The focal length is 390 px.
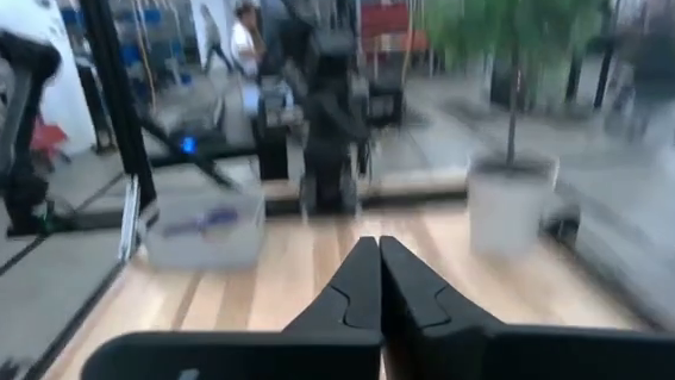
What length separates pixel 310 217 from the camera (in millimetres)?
780

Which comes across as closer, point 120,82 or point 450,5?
point 450,5

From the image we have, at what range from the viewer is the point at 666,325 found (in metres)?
0.45

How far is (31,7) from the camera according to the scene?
11.202 ft

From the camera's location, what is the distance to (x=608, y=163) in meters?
3.36

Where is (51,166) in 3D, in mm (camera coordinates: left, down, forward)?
(2739, -228, 3644)

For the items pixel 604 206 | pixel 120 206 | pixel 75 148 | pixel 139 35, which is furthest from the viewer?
pixel 139 35

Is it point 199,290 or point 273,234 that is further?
point 273,234

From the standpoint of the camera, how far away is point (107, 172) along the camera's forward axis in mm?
3451

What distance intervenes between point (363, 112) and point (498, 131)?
4257 mm

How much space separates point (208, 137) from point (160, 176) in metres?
0.17

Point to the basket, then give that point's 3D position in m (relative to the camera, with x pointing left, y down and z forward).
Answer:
(204, 237), at (0.213, 0.076, 0.614)

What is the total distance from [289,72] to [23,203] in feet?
2.06

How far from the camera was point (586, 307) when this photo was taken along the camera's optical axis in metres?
0.51

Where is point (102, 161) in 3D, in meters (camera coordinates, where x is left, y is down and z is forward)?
(2.298, -0.280, 3.736)

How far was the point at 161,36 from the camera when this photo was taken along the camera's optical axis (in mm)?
4616

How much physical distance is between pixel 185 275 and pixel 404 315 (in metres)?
0.61

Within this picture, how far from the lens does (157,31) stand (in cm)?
459.1
